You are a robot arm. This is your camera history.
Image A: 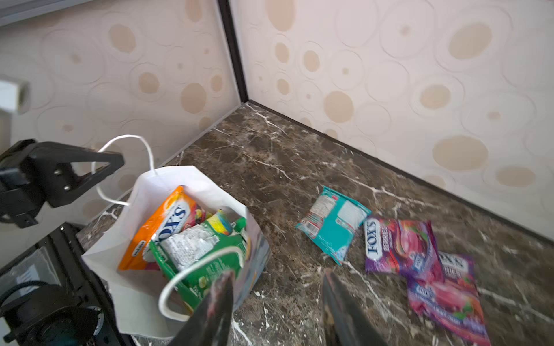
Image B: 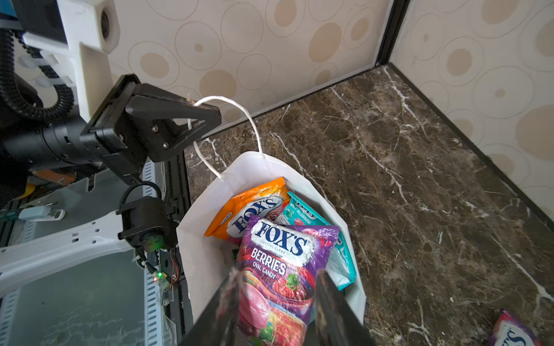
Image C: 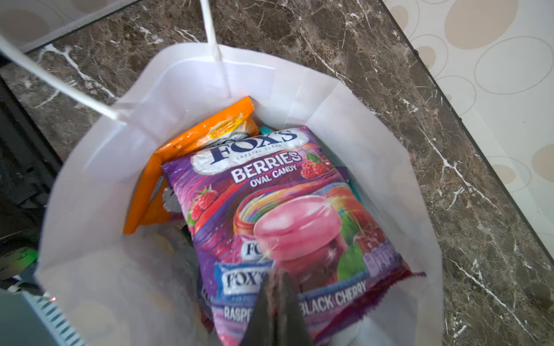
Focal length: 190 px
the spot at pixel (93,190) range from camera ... 102 millimeters
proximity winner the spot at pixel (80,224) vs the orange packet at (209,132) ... the spot at pixel (80,224)
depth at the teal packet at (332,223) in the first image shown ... 474 millimeters
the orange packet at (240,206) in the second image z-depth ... 282 millimeters
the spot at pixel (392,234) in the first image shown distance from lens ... 445 millimeters
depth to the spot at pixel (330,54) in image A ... 544 millimeters
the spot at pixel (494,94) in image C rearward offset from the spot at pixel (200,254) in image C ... 307 millimeters
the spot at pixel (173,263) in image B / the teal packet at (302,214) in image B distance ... 357 millimeters
